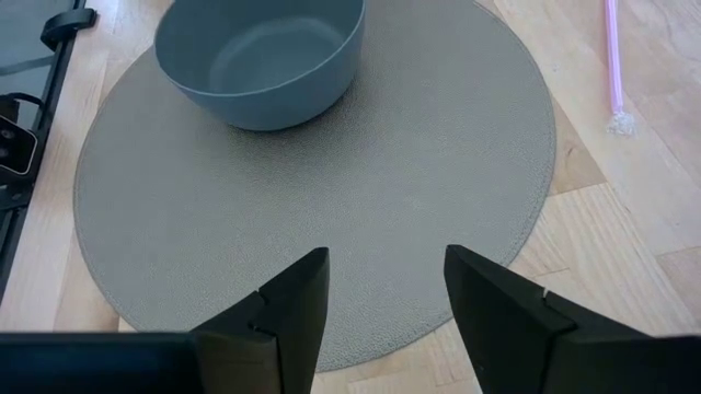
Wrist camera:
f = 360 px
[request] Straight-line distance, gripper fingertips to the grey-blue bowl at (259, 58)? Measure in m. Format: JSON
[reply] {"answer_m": 0.282}
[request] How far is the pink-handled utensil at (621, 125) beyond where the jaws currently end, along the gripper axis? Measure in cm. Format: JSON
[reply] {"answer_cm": 15.4}
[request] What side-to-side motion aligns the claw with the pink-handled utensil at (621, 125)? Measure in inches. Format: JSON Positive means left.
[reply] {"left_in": -7.0}
